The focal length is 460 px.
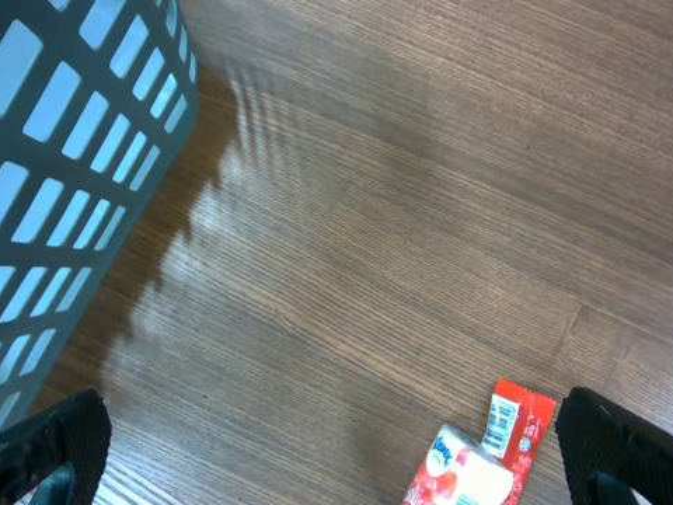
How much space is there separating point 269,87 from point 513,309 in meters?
0.211

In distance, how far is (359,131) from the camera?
0.969 feet

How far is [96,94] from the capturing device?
0.168 metres

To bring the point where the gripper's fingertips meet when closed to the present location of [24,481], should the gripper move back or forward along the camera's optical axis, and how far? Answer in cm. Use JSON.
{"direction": "back", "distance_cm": 2.5}

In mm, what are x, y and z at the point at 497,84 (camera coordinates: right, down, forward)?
(105, -110, 298)

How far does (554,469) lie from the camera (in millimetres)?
272

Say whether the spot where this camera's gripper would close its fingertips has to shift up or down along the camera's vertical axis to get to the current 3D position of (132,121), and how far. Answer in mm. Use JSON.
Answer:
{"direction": "up", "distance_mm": 93}

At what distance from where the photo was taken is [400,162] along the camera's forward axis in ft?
0.961

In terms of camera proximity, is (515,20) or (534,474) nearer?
(534,474)

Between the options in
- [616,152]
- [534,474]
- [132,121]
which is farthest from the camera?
[616,152]

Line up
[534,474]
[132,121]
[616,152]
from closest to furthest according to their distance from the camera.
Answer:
[132,121], [534,474], [616,152]

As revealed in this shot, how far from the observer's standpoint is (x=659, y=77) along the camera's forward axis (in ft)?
0.975

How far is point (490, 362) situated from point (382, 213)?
0.113m

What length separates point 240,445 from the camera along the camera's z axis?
0.903 feet

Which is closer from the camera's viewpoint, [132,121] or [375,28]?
[132,121]

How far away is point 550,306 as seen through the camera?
0.282 m

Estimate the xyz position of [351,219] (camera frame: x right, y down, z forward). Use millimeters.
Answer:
(9, -21, 289)

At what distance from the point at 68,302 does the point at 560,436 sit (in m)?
0.235

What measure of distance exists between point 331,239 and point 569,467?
0.210 metres

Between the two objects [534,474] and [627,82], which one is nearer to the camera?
[534,474]

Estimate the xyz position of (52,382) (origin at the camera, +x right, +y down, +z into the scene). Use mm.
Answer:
(-176, 81, 280)

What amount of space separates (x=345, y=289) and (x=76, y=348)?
17.2cm

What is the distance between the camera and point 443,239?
28.7 centimetres

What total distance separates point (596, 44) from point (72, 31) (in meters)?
0.309

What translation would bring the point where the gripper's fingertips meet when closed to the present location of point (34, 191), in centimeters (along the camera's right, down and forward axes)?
(-10.7, -5.6, 6.6)

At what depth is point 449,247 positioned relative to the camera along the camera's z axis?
287mm

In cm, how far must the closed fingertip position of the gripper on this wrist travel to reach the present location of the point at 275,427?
19.8
